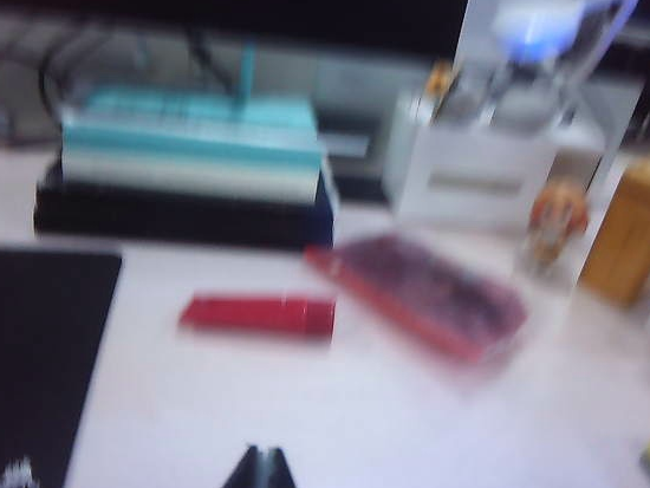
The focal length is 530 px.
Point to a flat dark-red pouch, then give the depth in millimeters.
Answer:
(426, 297), 475 millimeters

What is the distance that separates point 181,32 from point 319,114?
265 millimetres

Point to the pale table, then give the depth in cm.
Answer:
[402,430], 37.5 cm

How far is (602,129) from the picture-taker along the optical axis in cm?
84.4

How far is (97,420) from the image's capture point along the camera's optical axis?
1.130ft

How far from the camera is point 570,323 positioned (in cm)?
52.5

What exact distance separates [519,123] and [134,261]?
453 millimetres

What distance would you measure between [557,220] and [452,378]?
239 millimetres

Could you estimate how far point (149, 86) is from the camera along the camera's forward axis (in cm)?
67.0

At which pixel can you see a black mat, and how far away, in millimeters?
(6, 370), 363 millimeters

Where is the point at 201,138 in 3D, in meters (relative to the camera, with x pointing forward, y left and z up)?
(0.540, 0.125, 0.106)

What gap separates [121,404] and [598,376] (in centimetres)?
38.1

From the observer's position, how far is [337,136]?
2.492 feet

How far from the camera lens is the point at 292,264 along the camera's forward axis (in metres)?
0.547

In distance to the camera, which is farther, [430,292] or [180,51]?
[180,51]

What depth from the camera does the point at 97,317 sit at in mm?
426

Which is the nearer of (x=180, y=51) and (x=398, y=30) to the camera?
(x=398, y=30)

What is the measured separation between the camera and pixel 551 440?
38.8cm

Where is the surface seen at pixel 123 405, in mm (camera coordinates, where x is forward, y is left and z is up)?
(357, 134, -108)

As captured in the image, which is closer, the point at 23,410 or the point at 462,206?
the point at 23,410
